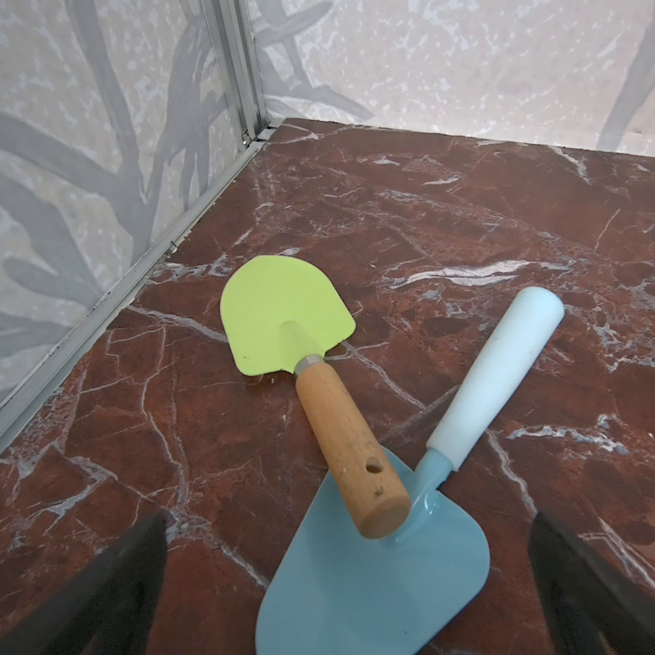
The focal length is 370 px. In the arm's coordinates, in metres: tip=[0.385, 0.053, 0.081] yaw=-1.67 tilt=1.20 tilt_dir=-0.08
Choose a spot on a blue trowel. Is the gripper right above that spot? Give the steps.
Blue trowel: at (376, 572)
Where the gripper would land: (352, 573)
Gap right in the picture: about 0.009 m
Gap up in the picture: about 0.001 m
Picture right, in the arm's axes = (cos(yaw), sin(yaw)) = (cos(-1.67), sin(-1.67)) = (-0.099, -0.995)
Picture up, in the arm's axes = (-sin(yaw), cos(yaw)) = (0.995, -0.099)
Move = gap right * picture right + gap up * picture up = 0.009 * (-0.099, -0.995) + 0.001 * (0.995, -0.099) = (0.000, -0.009) m
Target = tip + move = (0.385, 0.053) + (0.000, -0.009) = (0.385, 0.044) m
Length of the move = sqrt(0.000^2 + (-0.009)^2) = 0.009 m
Lined up (within 0.02 m)? 0.009 < 0.02, so yes
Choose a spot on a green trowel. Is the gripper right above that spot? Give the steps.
Green trowel: at (287, 315)
Where the gripper would land: (352, 573)
Gap right in the picture: about -0.038 m
Gap up in the picture: about 0.129 m
Picture right, in the arm's axes = (cos(yaw), sin(yaw)) = (cos(-1.67), sin(-1.67)) = (-0.099, -0.995)
Picture up, in the arm's axes = (-sin(yaw), cos(yaw)) = (0.995, -0.099)
Move = gap right * picture right + gap up * picture up = -0.038 * (-0.099, -0.995) + 0.129 * (0.995, -0.099) = (0.132, 0.025) m
Target = tip + move = (0.385, 0.053) + (0.132, 0.025) = (0.517, 0.078) m
Length of the move = sqrt(0.132^2 + 0.025^2) = 0.134 m
Lined up (within 0.02 m)? 0.134 >= 0.02, so no
